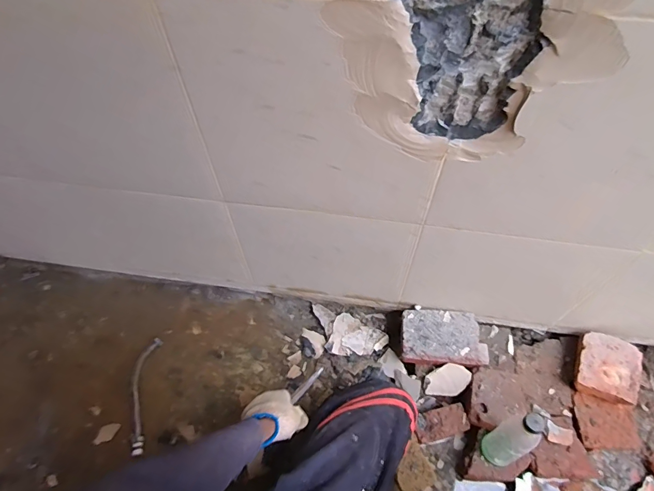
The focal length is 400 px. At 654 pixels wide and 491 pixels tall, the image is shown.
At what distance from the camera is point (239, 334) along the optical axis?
36.14 inches

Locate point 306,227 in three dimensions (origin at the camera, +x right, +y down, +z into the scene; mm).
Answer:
(-36, -31, 690)

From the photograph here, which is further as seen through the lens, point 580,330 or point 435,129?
point 580,330

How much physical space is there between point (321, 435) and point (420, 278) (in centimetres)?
33.2

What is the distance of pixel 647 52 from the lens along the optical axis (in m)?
0.365

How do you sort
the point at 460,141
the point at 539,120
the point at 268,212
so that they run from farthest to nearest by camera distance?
the point at 268,212
the point at 460,141
the point at 539,120

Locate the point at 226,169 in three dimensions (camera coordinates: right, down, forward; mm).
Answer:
(-148, -112, 585)

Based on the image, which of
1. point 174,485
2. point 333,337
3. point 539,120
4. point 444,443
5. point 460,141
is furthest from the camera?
point 333,337

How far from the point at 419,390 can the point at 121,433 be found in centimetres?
60.0

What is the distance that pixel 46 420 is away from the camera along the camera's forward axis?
0.808 meters

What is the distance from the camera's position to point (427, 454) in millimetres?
781

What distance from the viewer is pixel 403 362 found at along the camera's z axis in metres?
0.849

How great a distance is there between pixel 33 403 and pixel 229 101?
30.60 inches

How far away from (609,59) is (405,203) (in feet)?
0.950

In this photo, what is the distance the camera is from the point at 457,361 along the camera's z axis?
2.604 feet

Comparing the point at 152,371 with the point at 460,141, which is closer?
the point at 460,141

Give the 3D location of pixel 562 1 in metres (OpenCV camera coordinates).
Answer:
(0.208, -0.216, 0.349)

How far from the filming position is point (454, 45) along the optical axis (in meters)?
0.406

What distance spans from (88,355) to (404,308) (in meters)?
0.712

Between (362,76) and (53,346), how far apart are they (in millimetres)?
883

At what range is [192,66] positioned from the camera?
456 mm

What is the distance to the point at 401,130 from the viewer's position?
488mm

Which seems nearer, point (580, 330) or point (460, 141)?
point (460, 141)
